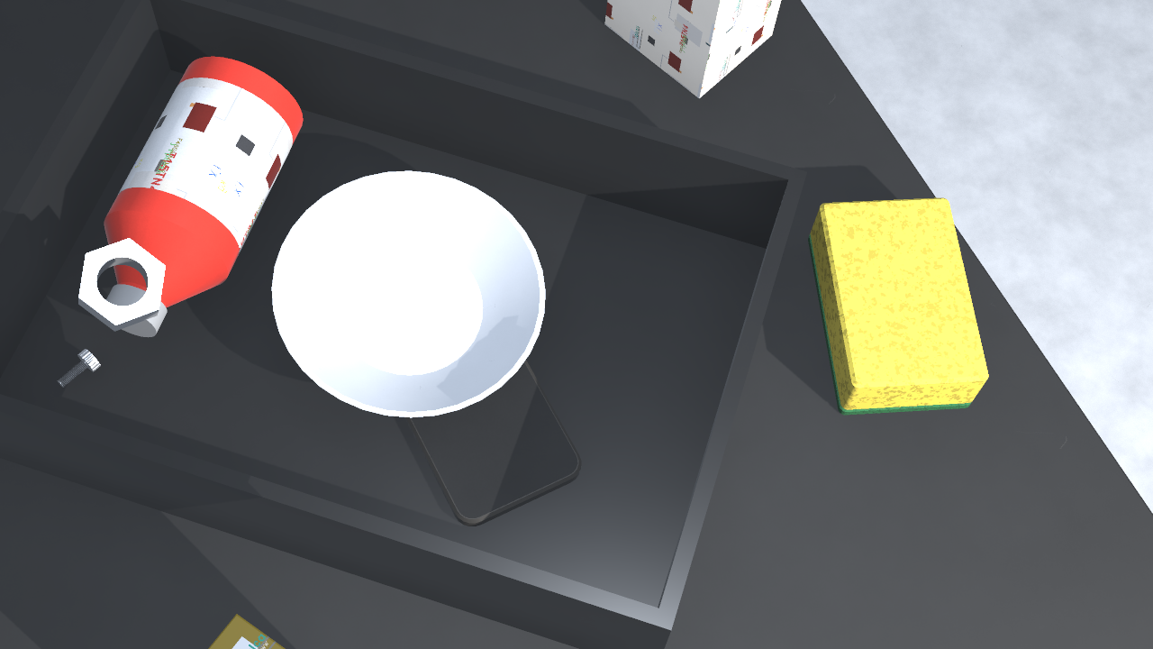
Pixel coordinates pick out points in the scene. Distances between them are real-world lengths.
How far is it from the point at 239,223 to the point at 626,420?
0.752 feet

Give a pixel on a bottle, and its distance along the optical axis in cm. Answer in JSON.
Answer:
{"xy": [202, 180], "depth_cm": 79.7}

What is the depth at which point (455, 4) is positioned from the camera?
3.102ft

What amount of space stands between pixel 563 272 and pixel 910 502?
225mm

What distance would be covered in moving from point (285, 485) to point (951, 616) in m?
0.346

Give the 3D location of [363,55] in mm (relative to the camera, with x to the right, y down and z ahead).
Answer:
(-115, -145, 834)

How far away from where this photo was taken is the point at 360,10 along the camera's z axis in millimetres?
940

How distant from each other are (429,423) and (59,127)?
245 mm

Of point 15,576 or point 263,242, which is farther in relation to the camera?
point 263,242

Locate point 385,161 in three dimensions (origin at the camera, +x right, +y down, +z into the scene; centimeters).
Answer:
(-11.0, -9.3, 88.7)

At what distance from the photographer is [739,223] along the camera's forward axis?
860 millimetres

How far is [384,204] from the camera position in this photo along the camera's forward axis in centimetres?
83.6

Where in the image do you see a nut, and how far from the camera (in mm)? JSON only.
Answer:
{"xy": [122, 257], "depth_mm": 763}

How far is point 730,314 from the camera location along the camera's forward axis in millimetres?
853

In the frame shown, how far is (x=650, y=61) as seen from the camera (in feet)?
3.063

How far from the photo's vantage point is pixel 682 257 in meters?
0.868

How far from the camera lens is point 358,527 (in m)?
0.710

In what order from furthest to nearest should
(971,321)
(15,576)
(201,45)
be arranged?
(201,45) → (971,321) → (15,576)

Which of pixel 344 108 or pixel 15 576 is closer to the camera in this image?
pixel 15 576
